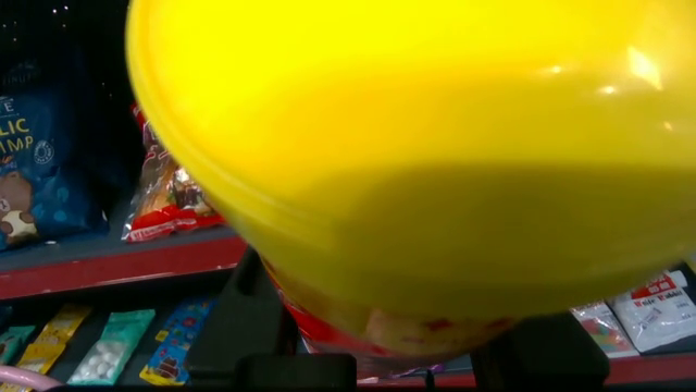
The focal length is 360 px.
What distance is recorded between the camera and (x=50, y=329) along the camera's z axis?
954 mm

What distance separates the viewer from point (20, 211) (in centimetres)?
53.6

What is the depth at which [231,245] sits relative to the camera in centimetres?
45.7

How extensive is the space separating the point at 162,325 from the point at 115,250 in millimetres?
482

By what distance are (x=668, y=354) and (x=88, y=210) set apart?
100.8 centimetres

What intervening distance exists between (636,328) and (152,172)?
0.863 metres

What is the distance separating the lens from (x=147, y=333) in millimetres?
889

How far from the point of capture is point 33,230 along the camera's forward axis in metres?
0.543

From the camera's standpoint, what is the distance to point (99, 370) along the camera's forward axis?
31.86 inches

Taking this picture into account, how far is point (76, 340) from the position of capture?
927 mm

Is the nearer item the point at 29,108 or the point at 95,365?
the point at 29,108

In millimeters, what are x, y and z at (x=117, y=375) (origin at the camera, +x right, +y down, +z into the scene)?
(-551, 403, 815)

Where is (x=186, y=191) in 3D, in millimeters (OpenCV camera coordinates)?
(-230, -16, 484)

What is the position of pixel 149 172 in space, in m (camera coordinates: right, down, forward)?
(-0.308, -0.046, 0.529)

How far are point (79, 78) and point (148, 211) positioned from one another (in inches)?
13.34

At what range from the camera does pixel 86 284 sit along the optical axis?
50.2cm

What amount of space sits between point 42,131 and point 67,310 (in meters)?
0.687

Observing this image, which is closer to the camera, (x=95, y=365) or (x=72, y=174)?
(x=72, y=174)

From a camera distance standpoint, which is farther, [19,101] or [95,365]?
[95,365]

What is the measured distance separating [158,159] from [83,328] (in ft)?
2.425

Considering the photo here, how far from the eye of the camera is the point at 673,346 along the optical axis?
24.06 inches
